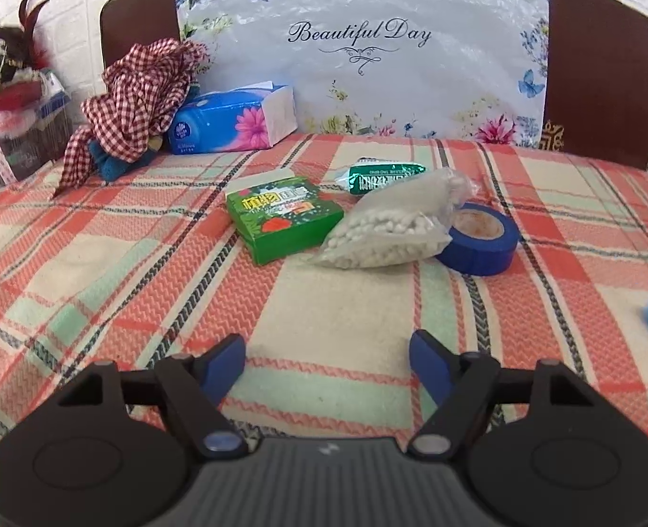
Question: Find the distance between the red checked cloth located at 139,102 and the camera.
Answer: 308 millimeters

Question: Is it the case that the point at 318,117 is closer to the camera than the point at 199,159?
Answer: no

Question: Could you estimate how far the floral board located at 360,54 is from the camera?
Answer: 366 millimeters

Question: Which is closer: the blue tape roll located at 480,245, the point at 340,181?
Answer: the blue tape roll located at 480,245

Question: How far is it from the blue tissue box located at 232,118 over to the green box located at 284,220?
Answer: 206 millimeters

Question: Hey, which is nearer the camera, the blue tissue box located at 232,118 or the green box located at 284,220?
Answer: the green box

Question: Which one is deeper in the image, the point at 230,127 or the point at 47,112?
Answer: the point at 47,112

